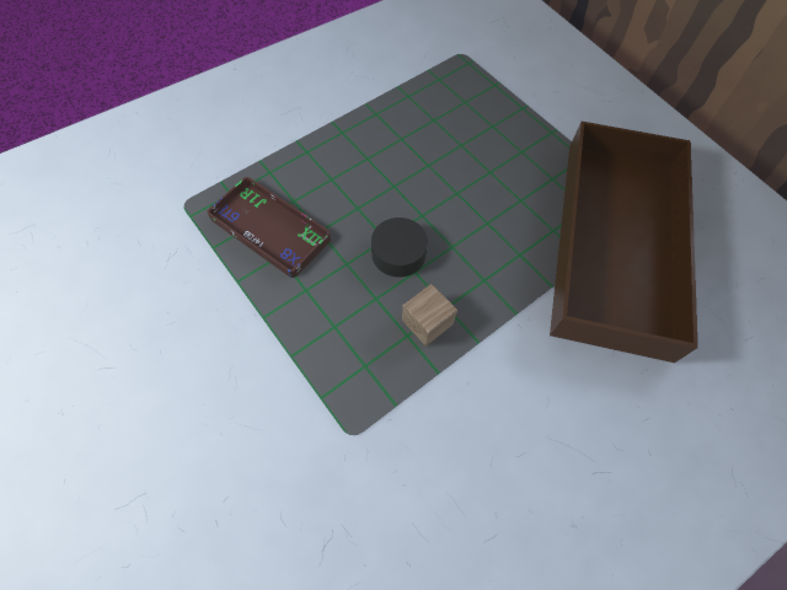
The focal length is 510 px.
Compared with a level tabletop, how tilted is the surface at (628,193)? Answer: 0 degrees.
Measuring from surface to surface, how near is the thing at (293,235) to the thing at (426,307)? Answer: 111 mm.
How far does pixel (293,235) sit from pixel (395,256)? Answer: 113 mm.
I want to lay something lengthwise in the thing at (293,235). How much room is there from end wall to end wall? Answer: 114 mm.
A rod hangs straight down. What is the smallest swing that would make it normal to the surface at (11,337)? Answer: 0 degrees.
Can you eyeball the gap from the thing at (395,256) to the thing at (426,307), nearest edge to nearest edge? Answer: 32 mm.
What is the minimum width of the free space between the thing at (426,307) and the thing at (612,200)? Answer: 91 mm.
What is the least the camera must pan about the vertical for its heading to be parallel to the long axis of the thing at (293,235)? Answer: 55 degrees.
